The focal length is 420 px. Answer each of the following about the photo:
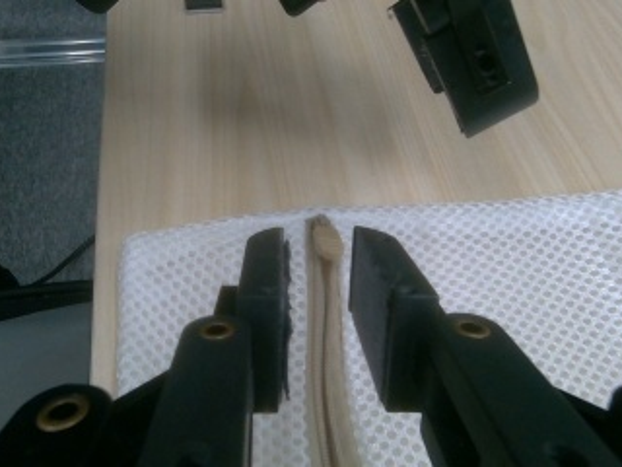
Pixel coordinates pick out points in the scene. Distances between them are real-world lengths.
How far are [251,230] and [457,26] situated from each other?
9.5 centimetres

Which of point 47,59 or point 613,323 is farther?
point 47,59

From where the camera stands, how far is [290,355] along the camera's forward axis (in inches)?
5.68

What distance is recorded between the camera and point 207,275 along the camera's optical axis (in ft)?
0.502

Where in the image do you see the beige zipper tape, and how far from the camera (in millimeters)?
[325, 322], 148 millimeters

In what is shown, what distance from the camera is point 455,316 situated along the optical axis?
74 mm

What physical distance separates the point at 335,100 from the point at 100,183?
115mm

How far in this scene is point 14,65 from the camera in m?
0.994

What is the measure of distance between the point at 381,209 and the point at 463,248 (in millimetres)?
35

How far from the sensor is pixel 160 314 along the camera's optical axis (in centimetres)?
14.6

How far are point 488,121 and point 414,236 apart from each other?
0.181 feet

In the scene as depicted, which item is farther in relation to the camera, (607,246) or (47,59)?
(47,59)

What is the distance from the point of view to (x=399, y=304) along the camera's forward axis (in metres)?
0.074

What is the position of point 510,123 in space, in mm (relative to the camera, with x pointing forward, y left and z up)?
(212, -96, 53)

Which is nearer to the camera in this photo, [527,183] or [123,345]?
[123,345]

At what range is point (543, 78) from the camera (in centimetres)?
22.9

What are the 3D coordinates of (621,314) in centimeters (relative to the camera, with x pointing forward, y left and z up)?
(16.3, -11.3, -3.0)

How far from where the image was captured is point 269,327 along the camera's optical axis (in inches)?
2.90
